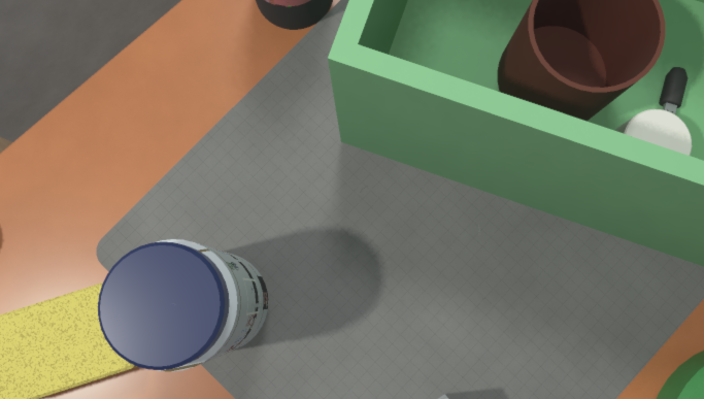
Operator: The sponge at column 47, row 347 closer than the jar at column 180, row 304?
Robot: nope
Operator: Farther one, the point at column 37, row 254 or the point at column 73, row 27? Tell me briefly.
Robot: the point at column 73, row 27
Operator: How far away from the viewer does the plug at column 673, row 89 sit? No need to be exact. Tell me briefly.
Robot: The plug at column 673, row 89 sits about 0.46 m away.
Operator: does the point at column 529, row 187 sit closer to the lens than the point at column 583, row 169 does
Robot: nope
Operator: Please estimate how far the jar at column 180, row 304 lies from the sponge at column 47, row 347. No need to be exact. Tell me briefly.
Robot: Somewhere around 0.15 m.
